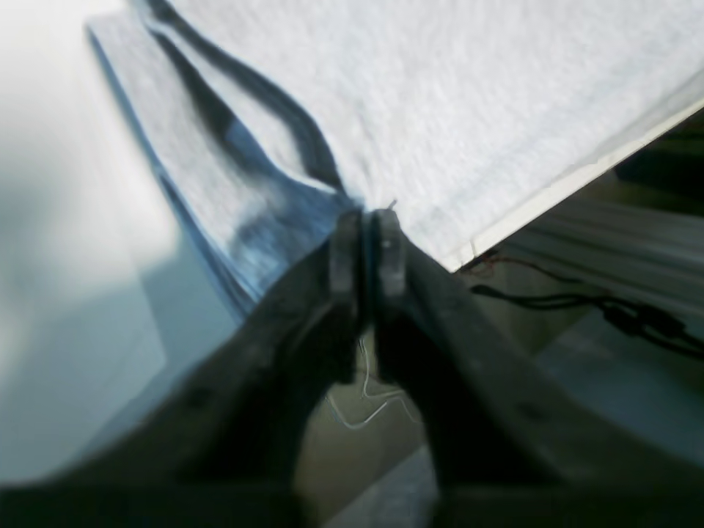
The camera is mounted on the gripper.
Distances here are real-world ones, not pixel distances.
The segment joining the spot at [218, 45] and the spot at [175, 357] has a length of 0.101 m.
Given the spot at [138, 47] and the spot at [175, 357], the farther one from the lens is the spot at [175, 357].
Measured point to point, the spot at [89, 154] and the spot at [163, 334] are 0.060 m apart.
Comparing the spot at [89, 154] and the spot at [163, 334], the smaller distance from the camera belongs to the spot at [89, 154].
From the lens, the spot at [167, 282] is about 0.132 m away.
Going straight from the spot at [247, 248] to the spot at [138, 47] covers 0.064 m.
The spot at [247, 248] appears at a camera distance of 0.134 m.
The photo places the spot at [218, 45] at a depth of 0.117 m.
